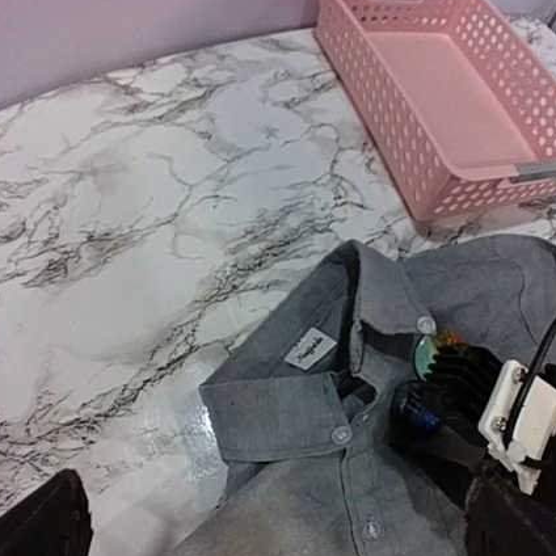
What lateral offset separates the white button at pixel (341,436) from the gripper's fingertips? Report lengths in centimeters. Should be 3.7 centimeters right.
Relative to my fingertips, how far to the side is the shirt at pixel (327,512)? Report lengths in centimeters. Looks like 3.1 centimeters right.
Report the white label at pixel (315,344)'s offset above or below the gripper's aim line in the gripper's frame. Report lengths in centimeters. Move the gripper 9.0 centimeters down.
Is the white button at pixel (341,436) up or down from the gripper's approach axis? You'd move down.
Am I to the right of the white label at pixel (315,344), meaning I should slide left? No.
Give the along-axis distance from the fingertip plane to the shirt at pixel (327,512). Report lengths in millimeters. Roughly 99 millimeters ahead of the tips.
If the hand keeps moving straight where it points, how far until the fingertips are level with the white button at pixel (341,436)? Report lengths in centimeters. The white button at pixel (341,436): 11.8 centimeters.
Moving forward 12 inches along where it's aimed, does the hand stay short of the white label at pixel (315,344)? No.
